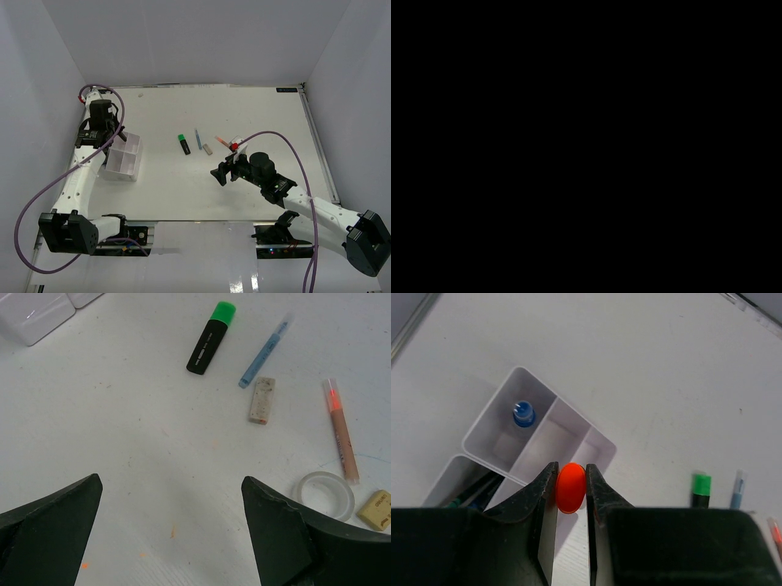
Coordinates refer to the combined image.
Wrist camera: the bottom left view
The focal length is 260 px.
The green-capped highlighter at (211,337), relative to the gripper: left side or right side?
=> Right.
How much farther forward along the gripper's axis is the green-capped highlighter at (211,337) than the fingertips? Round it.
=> Around 9 inches.
